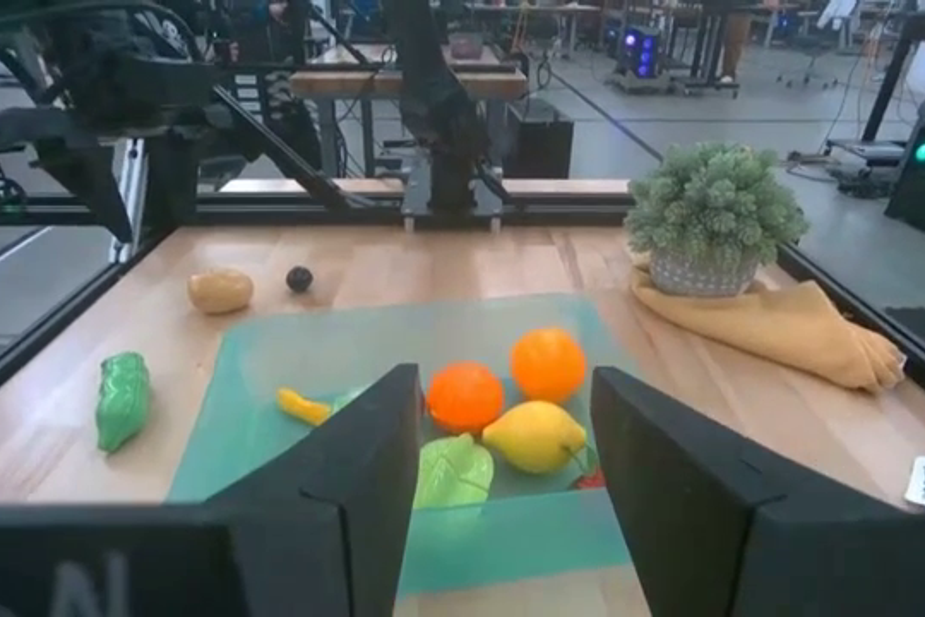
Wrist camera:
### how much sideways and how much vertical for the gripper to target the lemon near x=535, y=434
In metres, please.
Right 0.034 meters; down 0.133 meters.

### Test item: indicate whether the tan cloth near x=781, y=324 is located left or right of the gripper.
Right.

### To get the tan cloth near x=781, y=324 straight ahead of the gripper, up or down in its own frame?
Down.

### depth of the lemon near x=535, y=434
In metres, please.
0.331 meters.

